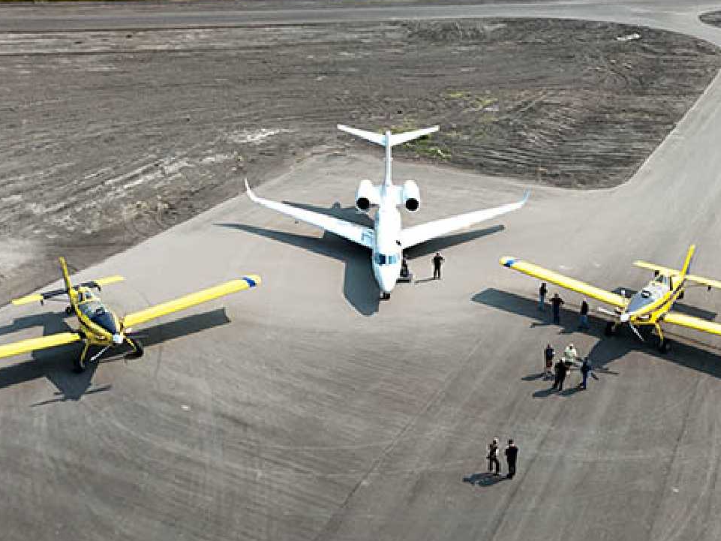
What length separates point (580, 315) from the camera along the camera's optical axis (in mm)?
30964

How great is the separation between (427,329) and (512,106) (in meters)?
34.4

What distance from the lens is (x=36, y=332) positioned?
100 ft

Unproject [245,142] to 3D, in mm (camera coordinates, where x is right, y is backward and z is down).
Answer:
(-8073, -52454, -9043)

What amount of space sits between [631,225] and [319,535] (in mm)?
27032

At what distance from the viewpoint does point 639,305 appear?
28.3 metres

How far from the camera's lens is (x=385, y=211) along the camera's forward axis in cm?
3617

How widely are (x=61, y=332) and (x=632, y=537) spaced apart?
2305 centimetres

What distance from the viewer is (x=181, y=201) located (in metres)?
43.4

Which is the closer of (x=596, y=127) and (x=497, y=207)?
(x=497, y=207)

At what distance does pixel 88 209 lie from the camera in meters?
41.8

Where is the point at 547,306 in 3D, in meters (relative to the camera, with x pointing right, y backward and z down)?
(8.13, -31.89, 1.57)

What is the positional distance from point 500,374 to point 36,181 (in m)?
31.6

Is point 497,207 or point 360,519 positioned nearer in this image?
point 360,519

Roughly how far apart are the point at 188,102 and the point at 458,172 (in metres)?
23.6

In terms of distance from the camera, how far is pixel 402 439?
79.0 ft

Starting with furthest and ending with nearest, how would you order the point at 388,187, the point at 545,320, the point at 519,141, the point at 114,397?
1. the point at 519,141
2. the point at 388,187
3. the point at 545,320
4. the point at 114,397

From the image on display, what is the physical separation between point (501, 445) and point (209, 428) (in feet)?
31.8

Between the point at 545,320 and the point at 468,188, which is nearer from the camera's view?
the point at 545,320

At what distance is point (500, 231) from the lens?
39666 mm

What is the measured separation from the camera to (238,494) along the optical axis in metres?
22.0

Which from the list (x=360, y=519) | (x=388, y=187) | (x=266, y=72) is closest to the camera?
(x=360, y=519)

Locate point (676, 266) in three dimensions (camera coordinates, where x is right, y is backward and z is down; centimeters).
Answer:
(1522, -3520, -18)
